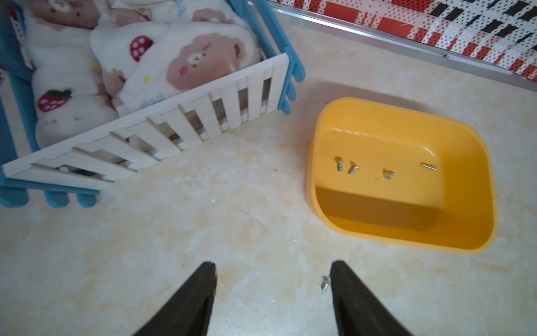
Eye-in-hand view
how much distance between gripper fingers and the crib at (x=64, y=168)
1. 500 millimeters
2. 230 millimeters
2
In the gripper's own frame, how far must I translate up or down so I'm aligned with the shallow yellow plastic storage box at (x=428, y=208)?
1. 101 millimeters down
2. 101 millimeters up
1
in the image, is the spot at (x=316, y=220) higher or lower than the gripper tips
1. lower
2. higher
2
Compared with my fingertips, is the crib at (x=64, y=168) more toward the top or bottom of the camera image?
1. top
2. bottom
1
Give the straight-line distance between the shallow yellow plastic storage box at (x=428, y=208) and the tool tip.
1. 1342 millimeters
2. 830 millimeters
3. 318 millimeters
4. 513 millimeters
3
